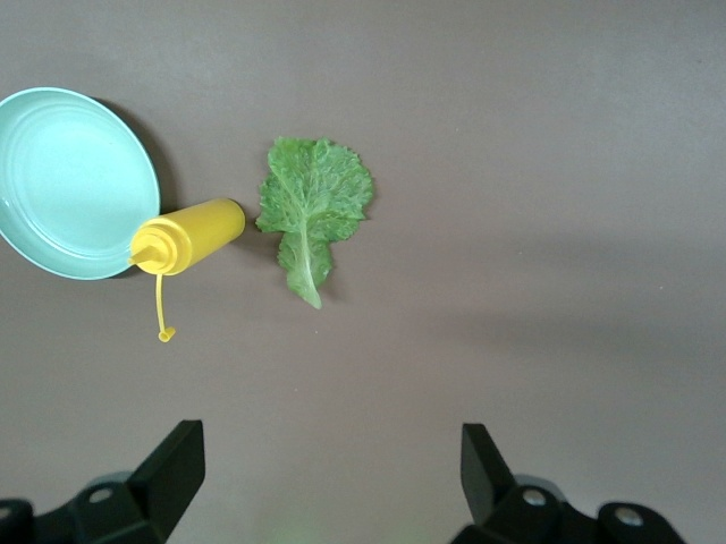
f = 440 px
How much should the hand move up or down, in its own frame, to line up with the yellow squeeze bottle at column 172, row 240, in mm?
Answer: up 65
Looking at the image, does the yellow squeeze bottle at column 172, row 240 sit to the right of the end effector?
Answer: no
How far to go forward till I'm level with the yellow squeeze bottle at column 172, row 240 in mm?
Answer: 181
